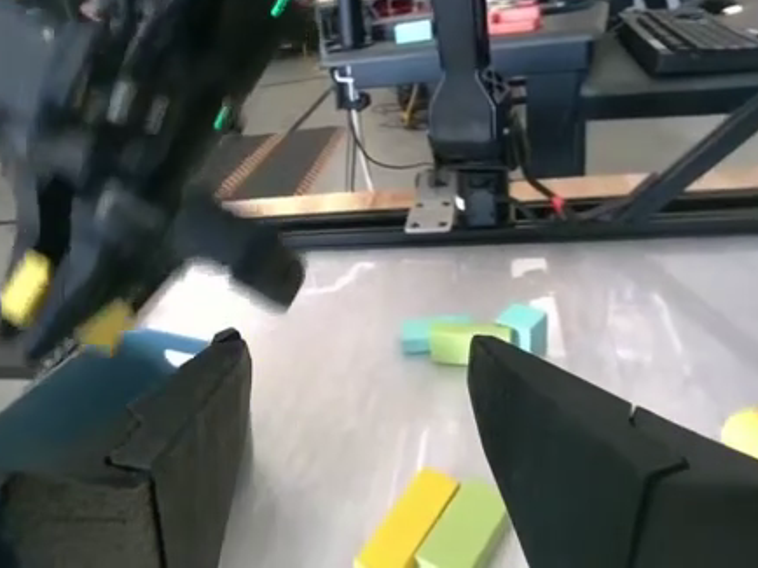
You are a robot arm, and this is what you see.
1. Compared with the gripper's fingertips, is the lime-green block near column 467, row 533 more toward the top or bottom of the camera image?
bottom
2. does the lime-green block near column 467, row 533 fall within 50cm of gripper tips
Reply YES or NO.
YES
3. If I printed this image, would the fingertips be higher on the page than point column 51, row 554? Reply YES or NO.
YES
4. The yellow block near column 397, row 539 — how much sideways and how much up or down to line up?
right: 3.7cm / down: 19.7cm
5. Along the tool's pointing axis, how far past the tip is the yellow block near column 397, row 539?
14.4cm
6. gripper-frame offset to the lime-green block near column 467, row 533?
right: 7.5cm / down: 19.1cm / forward: 14.2cm
